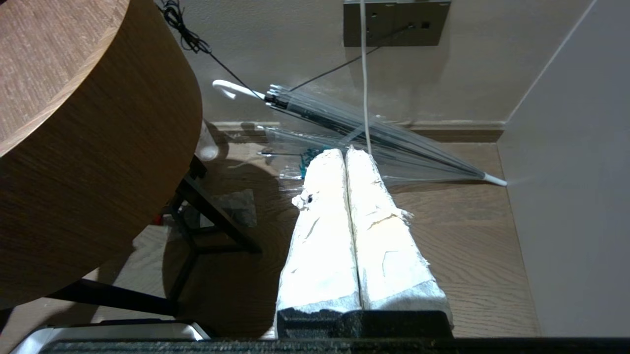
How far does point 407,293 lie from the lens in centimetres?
7.1

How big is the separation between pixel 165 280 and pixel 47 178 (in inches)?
24.12

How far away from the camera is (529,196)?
691mm

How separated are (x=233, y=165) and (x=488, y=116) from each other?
0.680 meters

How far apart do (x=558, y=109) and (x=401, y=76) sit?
11.84 inches

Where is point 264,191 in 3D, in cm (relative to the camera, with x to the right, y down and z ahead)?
(-13.6, 2.9, 84.7)

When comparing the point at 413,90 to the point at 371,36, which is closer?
the point at 371,36

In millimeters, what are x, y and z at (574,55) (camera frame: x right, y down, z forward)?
(453, -219, 541)

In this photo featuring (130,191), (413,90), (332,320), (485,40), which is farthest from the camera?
(413,90)

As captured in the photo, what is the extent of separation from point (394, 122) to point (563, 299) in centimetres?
51.4

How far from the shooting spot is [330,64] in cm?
65.2

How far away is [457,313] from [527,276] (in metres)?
0.184

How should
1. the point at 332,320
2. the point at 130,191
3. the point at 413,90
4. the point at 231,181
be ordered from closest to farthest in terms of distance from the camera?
the point at 332,320 → the point at 130,191 → the point at 413,90 → the point at 231,181

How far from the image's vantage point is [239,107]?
2.611 ft

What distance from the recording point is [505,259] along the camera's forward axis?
72.6cm

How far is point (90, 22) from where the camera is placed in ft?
0.872

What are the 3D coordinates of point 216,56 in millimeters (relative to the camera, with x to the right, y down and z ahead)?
(-203, -256, 646)

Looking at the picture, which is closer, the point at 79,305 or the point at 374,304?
the point at 374,304

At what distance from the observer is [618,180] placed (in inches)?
17.82

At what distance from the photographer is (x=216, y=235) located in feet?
2.580

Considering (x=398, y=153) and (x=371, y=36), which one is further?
(x=398, y=153)

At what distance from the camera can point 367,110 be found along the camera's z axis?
0.783 m

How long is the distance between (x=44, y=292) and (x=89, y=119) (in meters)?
0.194
